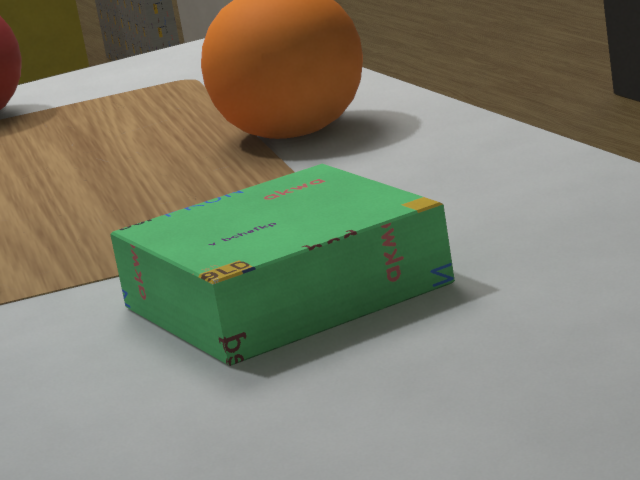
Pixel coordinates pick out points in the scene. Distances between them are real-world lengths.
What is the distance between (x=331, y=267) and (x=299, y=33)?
0.212m

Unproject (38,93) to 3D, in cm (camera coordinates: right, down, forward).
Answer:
(-15.0, -7.8, 95.9)

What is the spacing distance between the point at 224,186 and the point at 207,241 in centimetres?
15.6

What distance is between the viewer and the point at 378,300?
57.7 centimetres

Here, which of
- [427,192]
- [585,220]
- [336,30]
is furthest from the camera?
[336,30]

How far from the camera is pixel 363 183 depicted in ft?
2.016

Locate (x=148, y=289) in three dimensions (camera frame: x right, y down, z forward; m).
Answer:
(-0.057, 0.016, 0.594)

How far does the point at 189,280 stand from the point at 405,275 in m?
0.071

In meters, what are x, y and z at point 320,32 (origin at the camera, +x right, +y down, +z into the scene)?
(0.000, -0.087, 0.758)

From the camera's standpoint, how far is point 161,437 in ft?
1.681

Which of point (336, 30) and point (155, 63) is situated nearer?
point (336, 30)

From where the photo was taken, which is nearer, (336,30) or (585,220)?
(585,220)

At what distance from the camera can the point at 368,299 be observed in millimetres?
575

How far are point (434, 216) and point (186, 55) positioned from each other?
0.432 m

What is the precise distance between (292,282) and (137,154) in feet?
0.861

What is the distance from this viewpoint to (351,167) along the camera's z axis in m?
0.735

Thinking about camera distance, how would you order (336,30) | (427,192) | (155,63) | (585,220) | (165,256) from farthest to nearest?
1. (155,63)
2. (336,30)
3. (427,192)
4. (585,220)
5. (165,256)

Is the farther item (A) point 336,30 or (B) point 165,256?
(A) point 336,30

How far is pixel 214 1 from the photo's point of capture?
2448 mm

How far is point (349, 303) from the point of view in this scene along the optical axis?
0.571 m

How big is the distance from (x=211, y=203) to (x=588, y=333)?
151 mm

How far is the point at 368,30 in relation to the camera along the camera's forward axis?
4.102 meters

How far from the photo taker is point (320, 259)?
1.845ft
